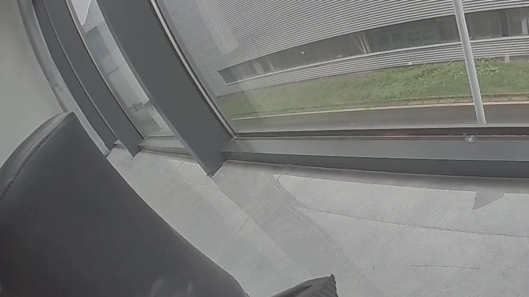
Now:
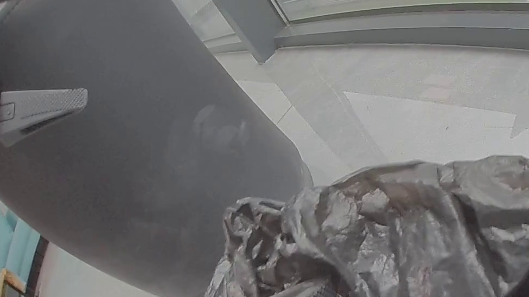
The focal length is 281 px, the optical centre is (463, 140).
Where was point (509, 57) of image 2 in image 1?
[431, 185]
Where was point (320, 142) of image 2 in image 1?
[264, 276]
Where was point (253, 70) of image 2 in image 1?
[201, 184]
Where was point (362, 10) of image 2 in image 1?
[300, 130]
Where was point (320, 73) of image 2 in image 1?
[264, 196]
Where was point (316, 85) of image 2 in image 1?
[260, 211]
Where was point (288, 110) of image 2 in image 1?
[235, 236]
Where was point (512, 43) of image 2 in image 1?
[434, 170]
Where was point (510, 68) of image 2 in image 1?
[432, 198]
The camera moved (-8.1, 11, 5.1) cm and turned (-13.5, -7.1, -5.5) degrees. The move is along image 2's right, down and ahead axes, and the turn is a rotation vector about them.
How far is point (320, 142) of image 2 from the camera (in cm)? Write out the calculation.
Match in image 1: (264, 276)
Lens distortion: too large to triangulate
Estimated depth ≈ 48.5 cm
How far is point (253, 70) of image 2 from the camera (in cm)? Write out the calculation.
Match in image 1: (201, 184)
Lens distortion: too large to triangulate
Estimated depth ≈ 81.2 cm
